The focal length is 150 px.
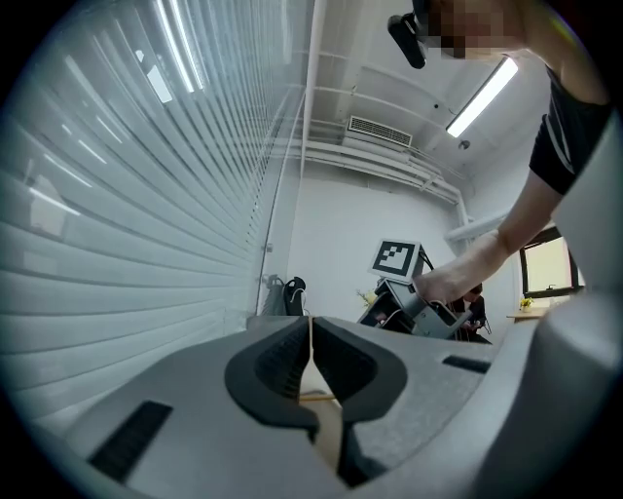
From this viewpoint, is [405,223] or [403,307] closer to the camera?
[403,307]

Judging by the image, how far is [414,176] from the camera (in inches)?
78.98

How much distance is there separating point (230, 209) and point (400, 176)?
2.575 metres

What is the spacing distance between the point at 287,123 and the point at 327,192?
1678mm

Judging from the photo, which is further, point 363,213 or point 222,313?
point 363,213

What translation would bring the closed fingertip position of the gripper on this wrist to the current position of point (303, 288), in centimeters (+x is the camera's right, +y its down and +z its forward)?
(-9.0, 42.5, 151.8)

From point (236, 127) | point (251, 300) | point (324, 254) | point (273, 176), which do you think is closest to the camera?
point (236, 127)

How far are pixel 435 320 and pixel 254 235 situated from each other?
44.1cm

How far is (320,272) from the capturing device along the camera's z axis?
183.7cm

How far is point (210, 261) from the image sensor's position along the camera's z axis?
21.4 centimetres

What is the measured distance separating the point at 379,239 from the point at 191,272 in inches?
89.11

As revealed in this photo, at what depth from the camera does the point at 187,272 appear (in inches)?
6.23

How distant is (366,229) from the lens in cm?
209.8

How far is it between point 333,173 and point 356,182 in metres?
0.422

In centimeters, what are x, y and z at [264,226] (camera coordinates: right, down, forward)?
(-15.5, -6.8, 47.7)

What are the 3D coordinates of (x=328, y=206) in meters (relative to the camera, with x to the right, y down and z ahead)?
(0.267, -0.602, 2.109)

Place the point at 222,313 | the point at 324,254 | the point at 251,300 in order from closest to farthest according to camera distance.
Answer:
the point at 222,313
the point at 251,300
the point at 324,254

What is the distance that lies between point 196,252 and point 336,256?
1.821 m

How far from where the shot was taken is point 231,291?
298 millimetres

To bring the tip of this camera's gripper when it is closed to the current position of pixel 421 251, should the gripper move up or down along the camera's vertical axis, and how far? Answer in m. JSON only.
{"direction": "up", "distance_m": 0.046}

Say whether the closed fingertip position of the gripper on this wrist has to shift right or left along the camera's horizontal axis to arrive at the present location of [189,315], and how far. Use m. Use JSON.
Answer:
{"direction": "left", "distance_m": 0.177}

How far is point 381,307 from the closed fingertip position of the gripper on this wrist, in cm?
12.5

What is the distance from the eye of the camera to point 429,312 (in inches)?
5.70

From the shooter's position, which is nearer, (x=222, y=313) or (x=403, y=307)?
(x=403, y=307)

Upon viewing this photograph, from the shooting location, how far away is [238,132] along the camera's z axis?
0.707 ft

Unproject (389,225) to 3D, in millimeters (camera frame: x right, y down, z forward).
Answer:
(1271, -341, 2171)

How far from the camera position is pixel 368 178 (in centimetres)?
236.9
